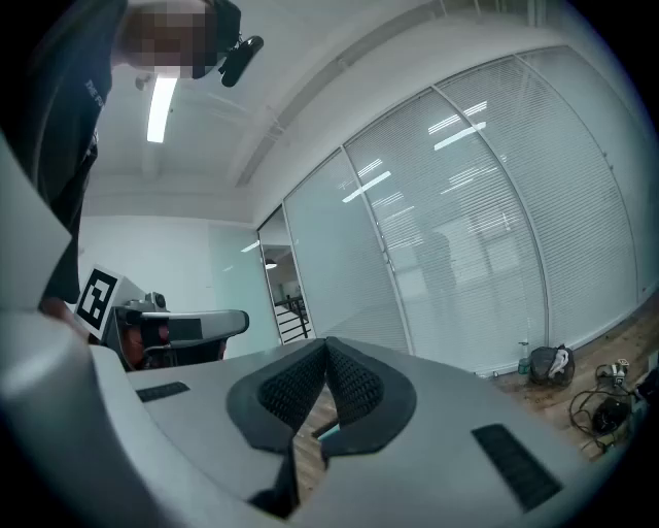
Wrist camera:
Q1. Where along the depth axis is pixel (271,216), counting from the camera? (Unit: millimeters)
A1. Approximately 2529mm.

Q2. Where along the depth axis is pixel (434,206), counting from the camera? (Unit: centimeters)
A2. Approximately 102.0cm.

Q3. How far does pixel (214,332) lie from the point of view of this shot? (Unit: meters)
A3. Approximately 0.122m.

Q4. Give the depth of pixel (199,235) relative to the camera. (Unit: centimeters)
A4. Approximately 204.3cm.

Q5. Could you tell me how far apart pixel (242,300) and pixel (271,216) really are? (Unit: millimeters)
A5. Approximately 1479mm.

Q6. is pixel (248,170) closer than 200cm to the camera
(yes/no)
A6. No.

